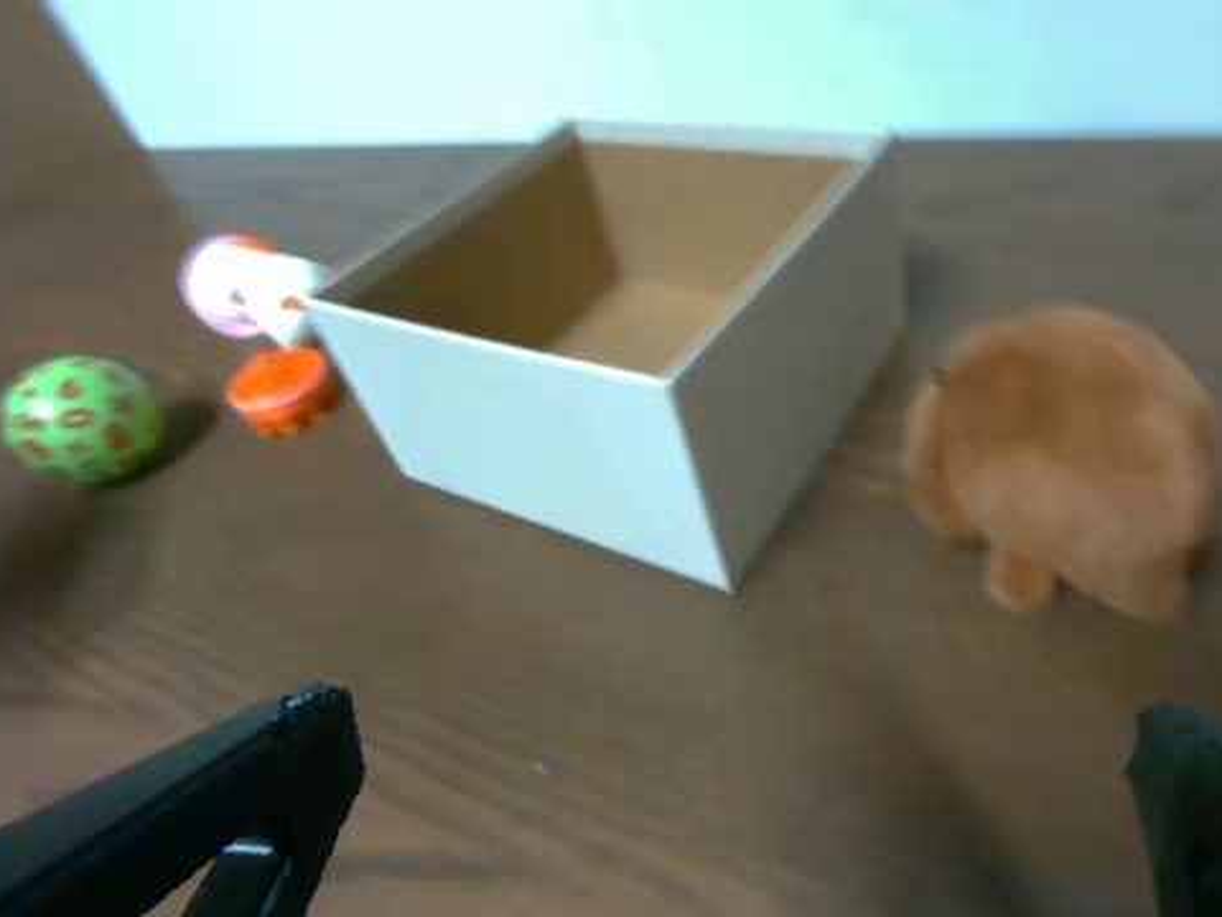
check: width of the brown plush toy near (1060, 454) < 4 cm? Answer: No
